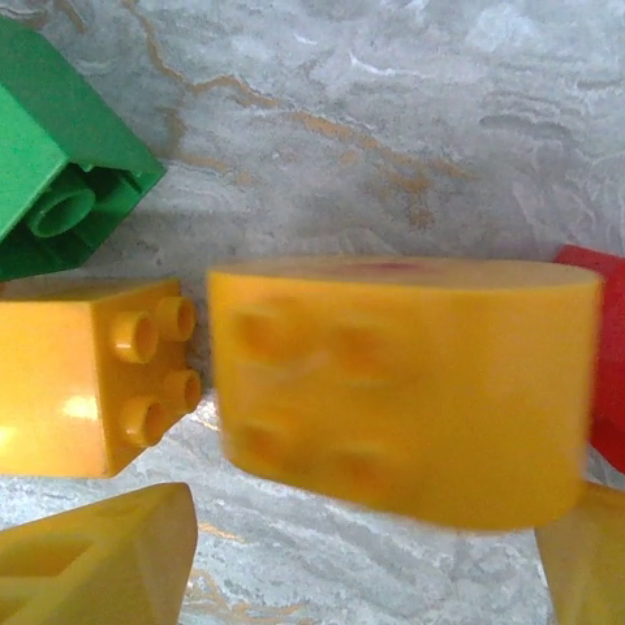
Which word, right or left, makes 'the green brick near (44, 169) is not to the ___ of the gripper' true from the camera's view?
a) left
b) right
b
Keeping the orange-yellow brick near (416, 387) visible while masking the green brick near (44, 169), from which side of the image should a card slide in: left or right?
a) right
b) left
b
If this image were displayed normally, would the orange-yellow brick near (416, 387) show up on the left or right half?
a) left
b) right
b
